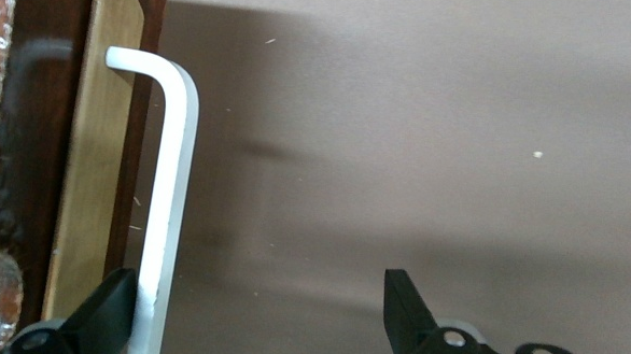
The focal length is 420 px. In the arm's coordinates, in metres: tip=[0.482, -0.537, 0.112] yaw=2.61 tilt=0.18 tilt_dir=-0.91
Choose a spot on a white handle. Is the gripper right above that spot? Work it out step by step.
White handle: pixel (180, 126)
Spot straight below the gripper: (305, 212)
Gap right in the picture ≈ -0.020 m
Gap up in the picture ≈ 0.064 m
Picture right, in the arm's axes = (cos(yaw), sin(yaw)) = (cos(2.61), sin(2.61)) = (-0.862, 0.507)
Picture up, in the arm's axes = (-sin(yaw), cos(yaw)) = (-0.507, -0.862)
Move = gap right × picture right + gap up × picture up = -0.020 × (-0.862, 0.507) + 0.064 × (-0.507, -0.862) = (-0.015, -0.065) m
Target = tip + move = (0.482, -0.537) + (-0.015, -0.065) = (0.467, -0.602) m
Distance to move = √((-0.015)² + (-0.065)²) = 0.067 m
Lined up (within 0.02 m)? 0.067 ≥ 0.02, so no
